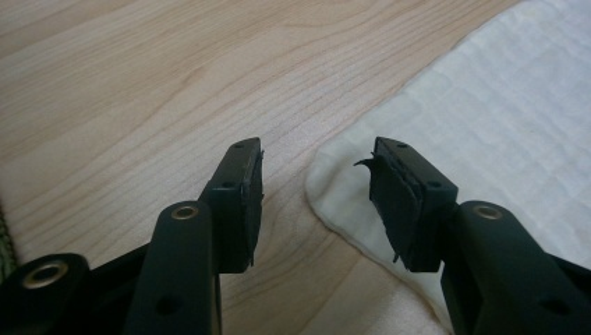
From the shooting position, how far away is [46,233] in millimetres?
114

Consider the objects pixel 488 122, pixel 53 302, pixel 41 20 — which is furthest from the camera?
pixel 41 20

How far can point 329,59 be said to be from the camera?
0.447 ft

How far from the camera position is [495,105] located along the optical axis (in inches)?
4.99

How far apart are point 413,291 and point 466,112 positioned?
7.6 centimetres

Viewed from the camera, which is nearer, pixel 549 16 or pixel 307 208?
pixel 307 208

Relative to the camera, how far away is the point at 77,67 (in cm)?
13.9

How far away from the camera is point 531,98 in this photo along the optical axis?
0.417 ft

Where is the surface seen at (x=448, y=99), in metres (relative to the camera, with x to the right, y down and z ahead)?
(0.065, -0.029, 0.128)

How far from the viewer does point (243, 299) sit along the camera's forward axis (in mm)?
105

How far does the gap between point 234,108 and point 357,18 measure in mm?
73

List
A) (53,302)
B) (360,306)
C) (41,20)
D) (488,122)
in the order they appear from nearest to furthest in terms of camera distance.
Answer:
(53,302) → (360,306) → (488,122) → (41,20)

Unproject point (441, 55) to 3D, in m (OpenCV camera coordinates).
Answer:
(0.065, -0.051, 0.135)

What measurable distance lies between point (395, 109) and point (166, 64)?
0.341ft

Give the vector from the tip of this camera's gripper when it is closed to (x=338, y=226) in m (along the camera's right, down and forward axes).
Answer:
(0.006, 0.020, 0.001)

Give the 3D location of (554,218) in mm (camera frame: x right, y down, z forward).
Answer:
(96, 19, 111)

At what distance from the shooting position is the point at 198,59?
0.138m

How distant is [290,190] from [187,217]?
0.171 ft

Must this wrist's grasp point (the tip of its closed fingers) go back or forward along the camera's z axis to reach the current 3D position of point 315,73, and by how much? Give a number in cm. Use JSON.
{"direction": "forward", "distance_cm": 2.2}

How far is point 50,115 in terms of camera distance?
0.131m

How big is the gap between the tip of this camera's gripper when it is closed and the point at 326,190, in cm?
0.9

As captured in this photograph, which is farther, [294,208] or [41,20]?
[41,20]

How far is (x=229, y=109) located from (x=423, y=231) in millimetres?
91

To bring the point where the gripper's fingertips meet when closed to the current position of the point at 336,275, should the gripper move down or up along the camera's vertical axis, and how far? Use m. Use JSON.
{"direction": "down", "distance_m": 0.036}

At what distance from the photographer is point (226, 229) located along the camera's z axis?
76mm

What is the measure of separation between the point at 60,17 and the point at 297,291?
0.562 feet
